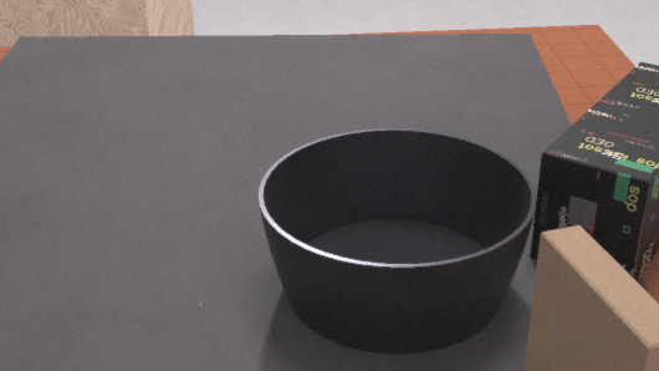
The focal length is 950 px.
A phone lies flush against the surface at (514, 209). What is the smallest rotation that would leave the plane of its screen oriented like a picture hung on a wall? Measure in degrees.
10
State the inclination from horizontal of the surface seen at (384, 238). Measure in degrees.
0
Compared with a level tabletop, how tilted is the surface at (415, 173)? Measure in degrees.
79
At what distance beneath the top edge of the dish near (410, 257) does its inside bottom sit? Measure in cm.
4.9
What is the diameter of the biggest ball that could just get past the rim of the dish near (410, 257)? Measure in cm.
12.4
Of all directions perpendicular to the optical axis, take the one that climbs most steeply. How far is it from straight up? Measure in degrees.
29
